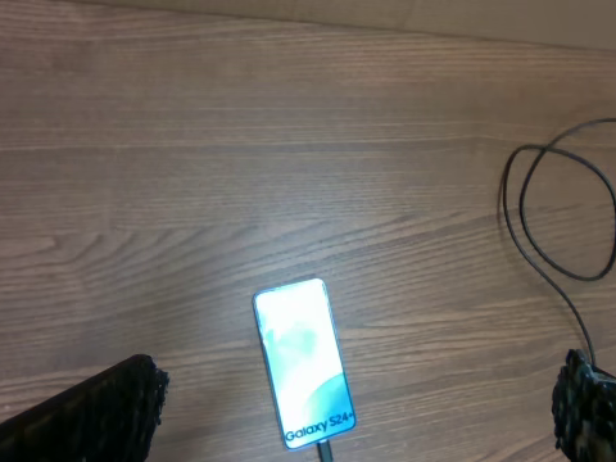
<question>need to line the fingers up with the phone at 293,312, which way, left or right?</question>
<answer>Left.</answer>
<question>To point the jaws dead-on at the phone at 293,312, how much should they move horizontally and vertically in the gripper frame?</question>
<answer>Left 7.4 centimeters and down 19.4 centimeters.</answer>
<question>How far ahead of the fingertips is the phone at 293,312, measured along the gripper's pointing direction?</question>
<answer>Approx. 28.2 centimeters.</answer>
